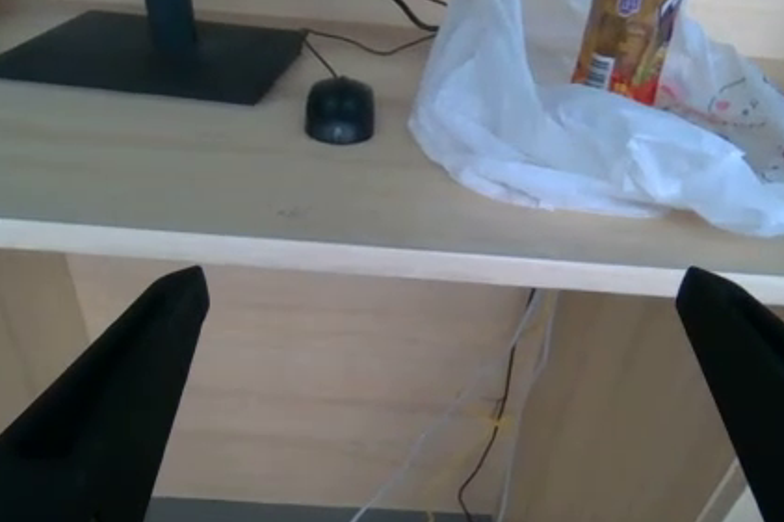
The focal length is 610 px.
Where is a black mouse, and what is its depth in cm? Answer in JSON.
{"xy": [339, 121], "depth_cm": 42.5}
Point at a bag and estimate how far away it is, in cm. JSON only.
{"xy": [545, 142], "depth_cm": 36.0}
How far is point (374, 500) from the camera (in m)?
1.22
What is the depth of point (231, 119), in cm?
44.6
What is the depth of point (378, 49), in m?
0.61
